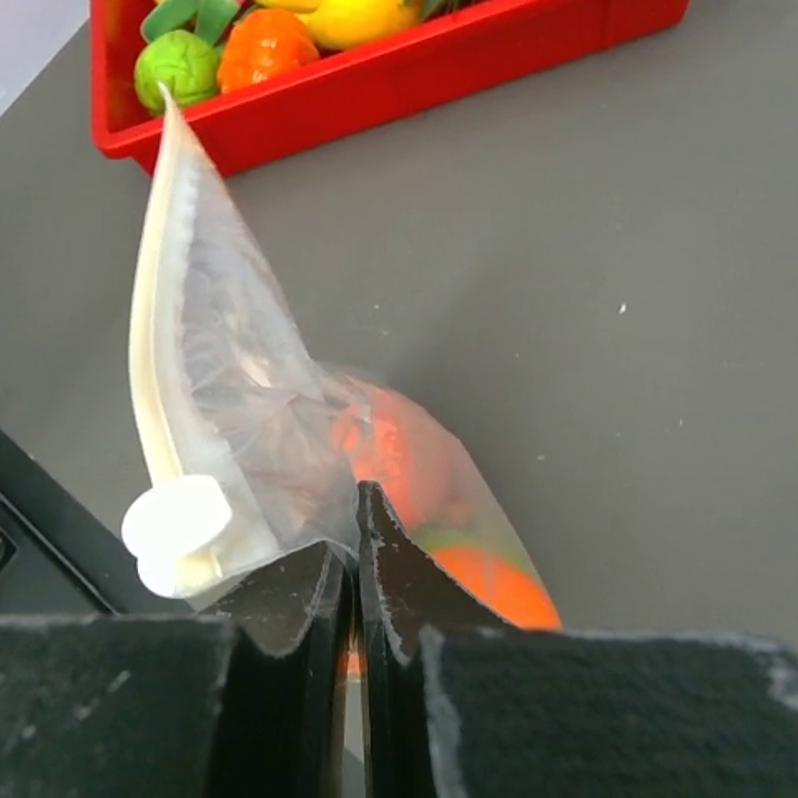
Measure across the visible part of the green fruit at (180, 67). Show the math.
Physical size ≈ 6.7 cm
Edges: (135, 83), (219, 55)
Size in pixels = √((219 - 135)² + (83 - 55)²) = 89 px
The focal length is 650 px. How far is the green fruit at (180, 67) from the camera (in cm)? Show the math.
Distance = focal length · physical size / size in pixels = 650 · 6.7 / 89 = 48.9 cm
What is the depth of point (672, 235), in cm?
40.4
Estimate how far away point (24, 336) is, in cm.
51.1
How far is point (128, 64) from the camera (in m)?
0.507
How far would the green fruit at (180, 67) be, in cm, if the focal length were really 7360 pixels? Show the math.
Distance = focal length · physical size / size in pixels = 7360 · 6.7 / 89 = 554.1 cm
